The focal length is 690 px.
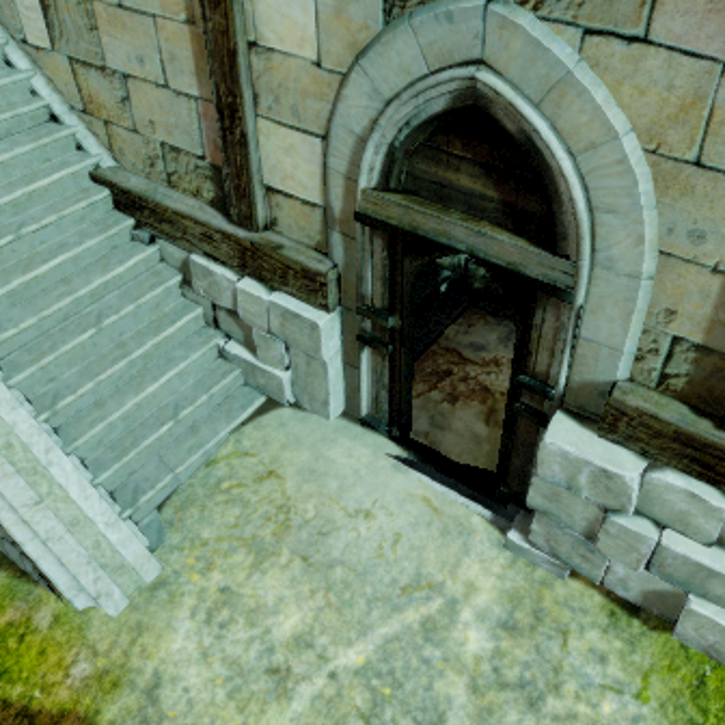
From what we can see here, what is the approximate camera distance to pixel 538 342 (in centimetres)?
492

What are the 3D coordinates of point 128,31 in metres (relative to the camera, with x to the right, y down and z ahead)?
(-1.98, -2.84, 5.76)

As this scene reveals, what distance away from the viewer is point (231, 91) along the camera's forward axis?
5.29m

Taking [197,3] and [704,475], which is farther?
[197,3]

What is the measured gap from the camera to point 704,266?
388cm

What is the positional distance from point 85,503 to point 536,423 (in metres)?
3.60

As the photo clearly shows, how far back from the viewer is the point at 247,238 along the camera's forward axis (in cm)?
608

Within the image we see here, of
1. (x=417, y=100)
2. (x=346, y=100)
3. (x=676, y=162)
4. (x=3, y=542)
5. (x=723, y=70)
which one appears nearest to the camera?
(x=723, y=70)

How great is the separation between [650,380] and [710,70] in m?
2.16

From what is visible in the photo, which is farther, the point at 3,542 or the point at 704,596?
the point at 3,542

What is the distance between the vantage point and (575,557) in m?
5.54

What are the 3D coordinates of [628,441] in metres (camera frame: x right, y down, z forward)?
(1.87, 0.52, 4.77)

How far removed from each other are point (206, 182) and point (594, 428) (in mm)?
4006

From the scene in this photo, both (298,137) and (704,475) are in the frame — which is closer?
(704,475)

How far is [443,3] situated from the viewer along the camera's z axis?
3849 mm

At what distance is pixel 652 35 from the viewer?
129 inches

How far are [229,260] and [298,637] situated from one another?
10.4 ft

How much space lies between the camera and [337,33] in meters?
4.47

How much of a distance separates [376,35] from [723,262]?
103 inches

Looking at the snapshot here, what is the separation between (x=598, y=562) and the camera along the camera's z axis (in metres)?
5.37

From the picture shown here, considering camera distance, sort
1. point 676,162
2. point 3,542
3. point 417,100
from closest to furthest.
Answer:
1. point 676,162
2. point 417,100
3. point 3,542

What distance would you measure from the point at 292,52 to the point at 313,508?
382 centimetres

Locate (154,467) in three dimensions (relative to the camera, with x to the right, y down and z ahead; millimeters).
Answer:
(-1788, 852, 6544)
